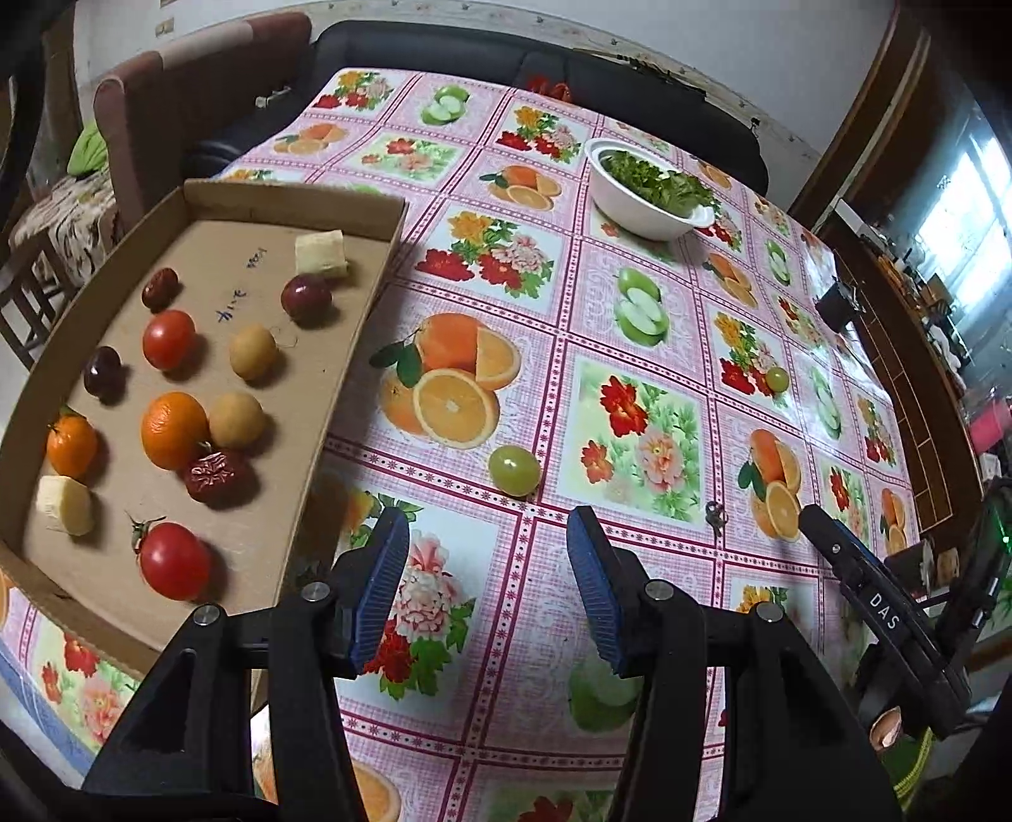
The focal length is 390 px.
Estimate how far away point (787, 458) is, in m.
0.241
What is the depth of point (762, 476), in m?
0.226
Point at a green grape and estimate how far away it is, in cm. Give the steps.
Position in the image: (514, 469)
Edges: (494, 450), (533, 489)
Apparent size = √((533 − 494)² + (489 − 450)²) = 55 px
True size ≈ 2.6 cm
Depth = focal length × true size / apparent size = 390 × 2.6 / 55 = 18.4 cm
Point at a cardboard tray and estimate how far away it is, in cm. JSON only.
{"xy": [226, 238], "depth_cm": 22.6}
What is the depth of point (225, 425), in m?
0.144
